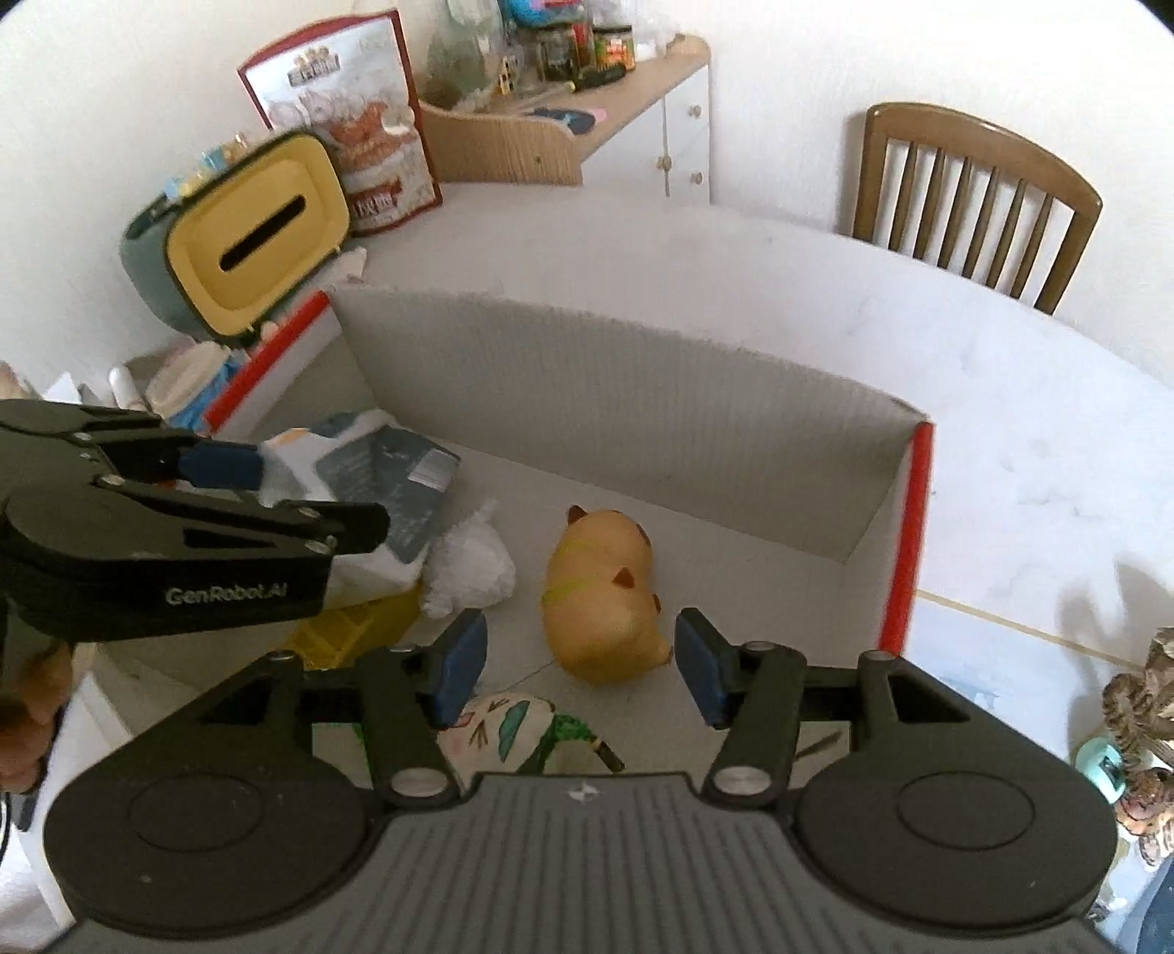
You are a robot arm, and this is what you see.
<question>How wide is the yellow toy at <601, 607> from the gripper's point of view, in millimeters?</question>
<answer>42 millimeters.</answer>
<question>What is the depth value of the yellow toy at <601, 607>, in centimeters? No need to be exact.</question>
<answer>20 centimeters.</answer>
